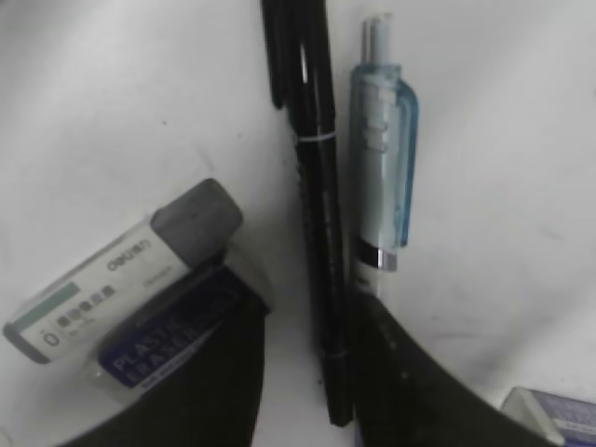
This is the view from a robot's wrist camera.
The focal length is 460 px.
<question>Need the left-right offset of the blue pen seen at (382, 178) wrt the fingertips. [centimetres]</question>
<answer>1.8 centimetres right.</answer>
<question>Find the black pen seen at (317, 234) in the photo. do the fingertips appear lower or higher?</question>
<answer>Lower.</answer>
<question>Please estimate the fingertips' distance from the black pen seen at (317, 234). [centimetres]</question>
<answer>2.9 centimetres.</answer>
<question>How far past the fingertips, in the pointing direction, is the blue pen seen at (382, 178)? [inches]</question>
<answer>0.4 inches.</answer>
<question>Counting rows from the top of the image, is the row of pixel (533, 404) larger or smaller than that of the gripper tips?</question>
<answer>Larger.</answer>
